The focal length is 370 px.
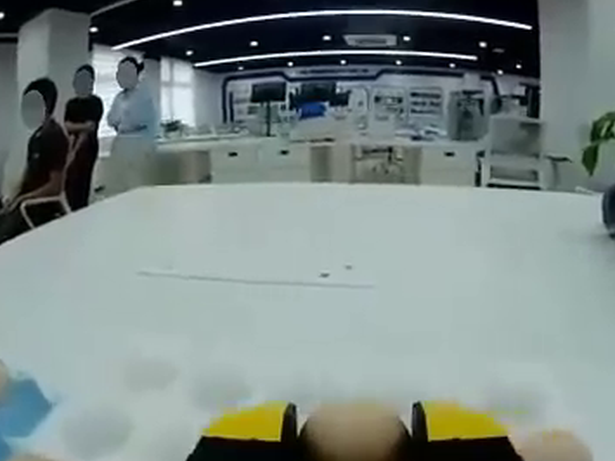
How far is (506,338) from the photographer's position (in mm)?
261

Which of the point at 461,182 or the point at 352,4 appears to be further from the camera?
the point at 352,4

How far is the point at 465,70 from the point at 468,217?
207.23 inches

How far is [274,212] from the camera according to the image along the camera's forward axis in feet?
2.236

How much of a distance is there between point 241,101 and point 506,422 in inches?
240.79

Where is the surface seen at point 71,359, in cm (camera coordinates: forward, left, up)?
(25.2, 20.6, -10.7)

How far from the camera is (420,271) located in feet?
1.329

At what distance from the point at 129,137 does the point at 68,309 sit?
2787 mm

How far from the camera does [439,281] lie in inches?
14.81

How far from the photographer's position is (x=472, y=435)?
0.077 meters

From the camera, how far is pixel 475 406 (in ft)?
0.643

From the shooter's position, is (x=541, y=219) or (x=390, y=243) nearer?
(x=390, y=243)

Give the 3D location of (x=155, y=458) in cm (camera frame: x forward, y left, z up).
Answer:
(16.7, 9.2, -12.8)

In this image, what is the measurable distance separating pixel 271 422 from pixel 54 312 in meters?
0.363

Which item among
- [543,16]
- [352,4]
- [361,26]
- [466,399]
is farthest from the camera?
[361,26]

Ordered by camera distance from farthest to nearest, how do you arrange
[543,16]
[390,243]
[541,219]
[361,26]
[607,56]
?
[361,26] > [543,16] > [607,56] > [541,219] > [390,243]

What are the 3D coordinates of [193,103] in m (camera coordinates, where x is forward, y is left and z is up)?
(5.677, 1.960, 2.113)

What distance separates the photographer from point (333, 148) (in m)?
2.797

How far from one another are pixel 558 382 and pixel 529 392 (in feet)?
0.094

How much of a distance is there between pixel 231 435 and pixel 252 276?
334 millimetres

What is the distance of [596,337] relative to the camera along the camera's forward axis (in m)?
0.236

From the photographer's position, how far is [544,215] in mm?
606

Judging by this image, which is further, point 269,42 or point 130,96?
point 269,42
